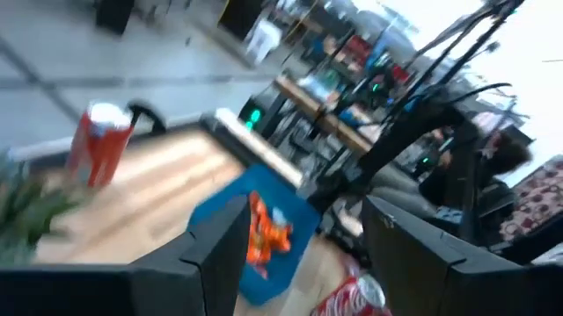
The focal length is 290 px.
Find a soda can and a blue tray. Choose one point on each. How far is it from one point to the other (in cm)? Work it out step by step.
Soda can: pixel (104, 131), depth: about 37.8 cm
Blue tray: pixel (259, 289), depth: about 42.4 cm
Offset across the image: about 30.8 cm
Depth offset = 42.4 - 37.8 = 4.6 cm
Straight-line distance = sqrt(offset across the image^2 + depth offset^2) = sqrt(30.8^2 + 4.6^2) = 31.1 cm
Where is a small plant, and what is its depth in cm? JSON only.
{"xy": [32, 204], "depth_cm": 27.1}
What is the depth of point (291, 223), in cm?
63.6
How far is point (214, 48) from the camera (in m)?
4.53
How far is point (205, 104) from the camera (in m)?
2.88
